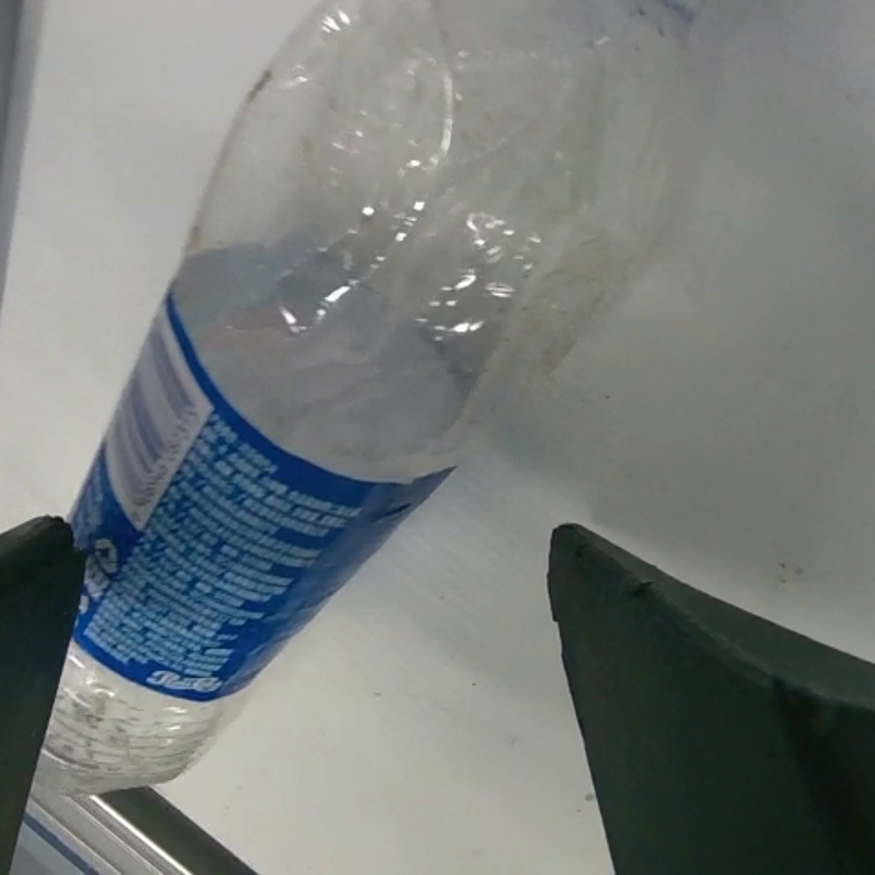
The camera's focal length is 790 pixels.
To push the label seen at (225, 533) away from the bottle seen at (525, 190), should I put my hand on the right or left side of the label seen at (225, 533), as seen from the camera?
right
If the arm was aimed at the bottle seen at (525, 190) but stopped at the label seen at (225, 533), on which side of its target did it miss, left or right?
left
If the picture were flipped upside down, would the label seen at (225, 533) be below the bottle seen at (525, 190)?
no
